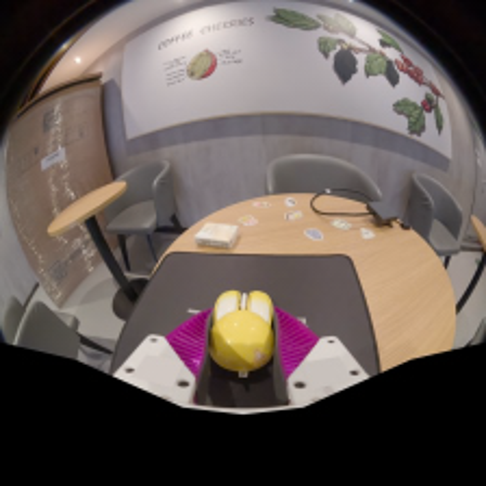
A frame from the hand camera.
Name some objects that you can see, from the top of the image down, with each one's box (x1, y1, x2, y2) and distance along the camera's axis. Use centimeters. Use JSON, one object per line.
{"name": "gray chair", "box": [267, 154, 382, 202], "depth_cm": 102.3}
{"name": "gray chair", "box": [104, 161, 184, 271], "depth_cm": 147.7}
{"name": "black cable with adapter", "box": [310, 189, 410, 230], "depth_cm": 31.4}
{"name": "small sticker", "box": [284, 210, 304, 221], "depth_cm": 39.1}
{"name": "small sticker", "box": [239, 215, 258, 226], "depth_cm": 39.2}
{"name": "small sticker", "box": [332, 219, 351, 230], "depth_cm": 35.2}
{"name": "white small box", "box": [195, 223, 239, 250], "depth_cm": 32.6}
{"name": "small sticker", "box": [304, 228, 323, 241], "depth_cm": 33.4}
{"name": "small sticker", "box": [360, 228, 375, 239], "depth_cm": 32.1}
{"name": "black desk mat", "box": [111, 254, 380, 408], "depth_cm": 22.1}

